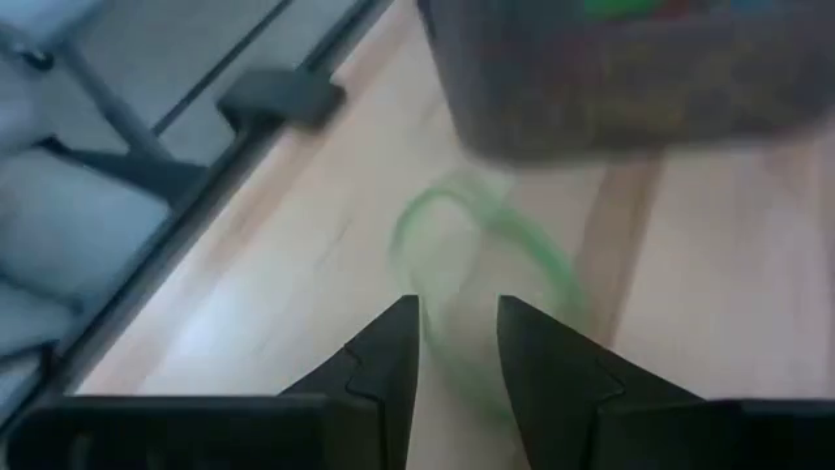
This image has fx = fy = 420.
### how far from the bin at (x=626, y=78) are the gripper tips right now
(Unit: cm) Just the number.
7.6

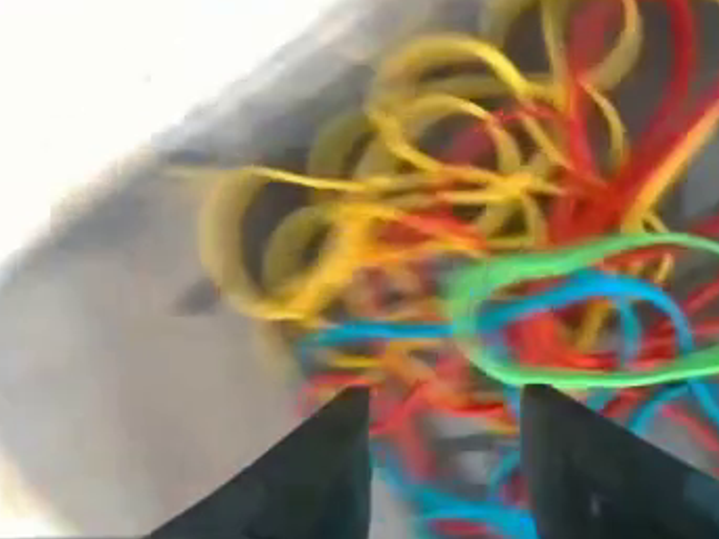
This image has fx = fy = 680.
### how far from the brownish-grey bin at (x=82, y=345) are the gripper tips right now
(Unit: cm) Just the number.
10.9

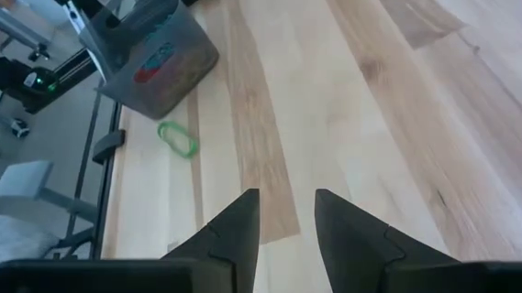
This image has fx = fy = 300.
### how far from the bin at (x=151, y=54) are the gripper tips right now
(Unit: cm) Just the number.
27.1

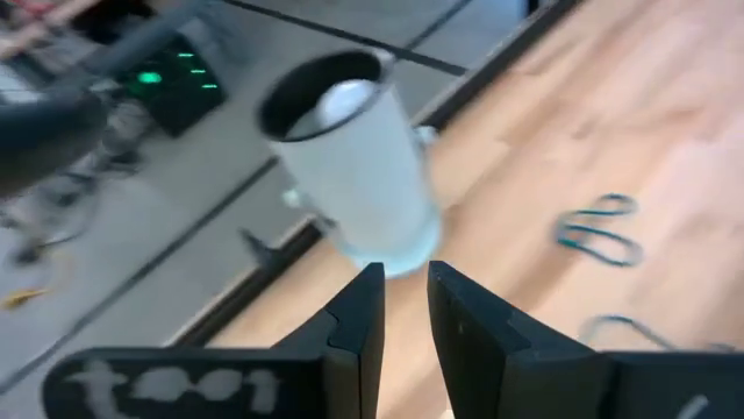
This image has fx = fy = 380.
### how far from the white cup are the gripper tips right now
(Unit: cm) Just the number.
17.2

